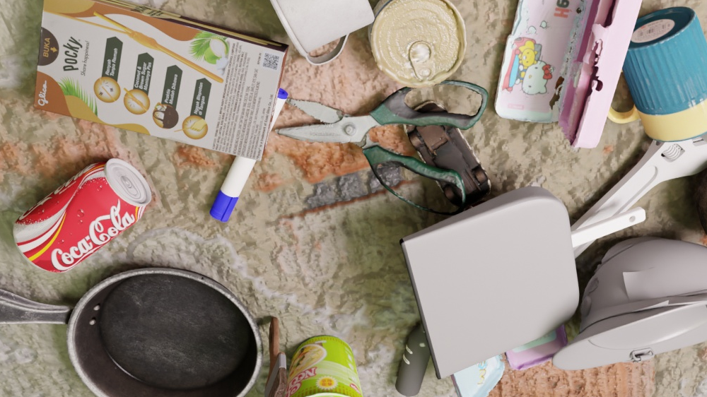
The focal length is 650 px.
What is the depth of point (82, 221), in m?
0.55
